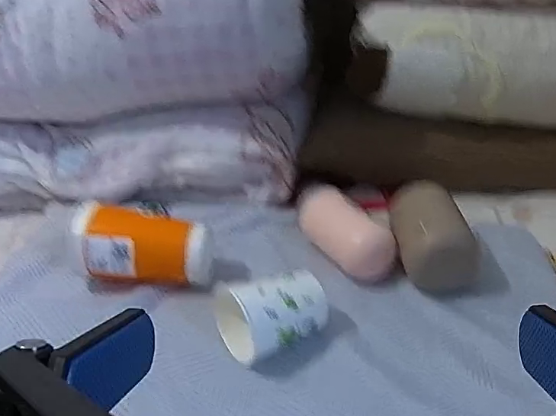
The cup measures 2.5 inches across.
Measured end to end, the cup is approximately 3.8 inches.
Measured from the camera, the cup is 17.1 inches away.
